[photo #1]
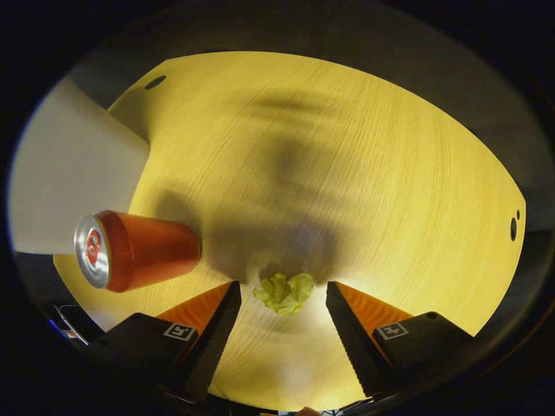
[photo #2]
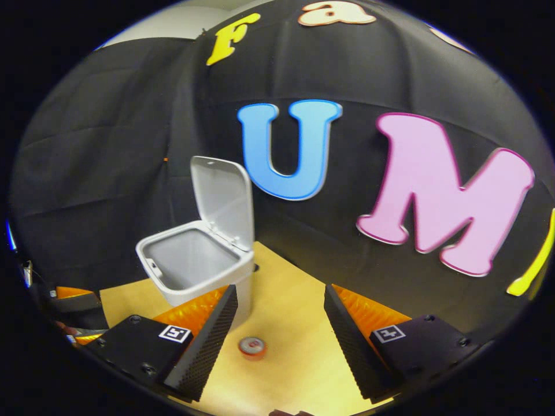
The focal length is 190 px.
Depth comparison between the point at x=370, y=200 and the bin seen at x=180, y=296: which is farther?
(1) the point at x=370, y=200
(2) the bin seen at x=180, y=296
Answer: (1) the point at x=370, y=200
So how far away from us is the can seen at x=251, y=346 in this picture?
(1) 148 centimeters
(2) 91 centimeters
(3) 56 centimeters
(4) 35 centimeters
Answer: (4) 35 centimeters
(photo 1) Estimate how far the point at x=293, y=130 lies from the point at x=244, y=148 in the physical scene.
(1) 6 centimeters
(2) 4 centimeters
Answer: (1) 6 centimeters
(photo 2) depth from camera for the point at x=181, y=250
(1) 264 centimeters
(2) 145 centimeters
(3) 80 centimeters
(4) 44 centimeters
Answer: (4) 44 centimeters
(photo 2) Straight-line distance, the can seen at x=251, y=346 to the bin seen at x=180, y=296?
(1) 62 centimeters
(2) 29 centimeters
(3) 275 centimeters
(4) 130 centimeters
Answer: (2) 29 centimeters
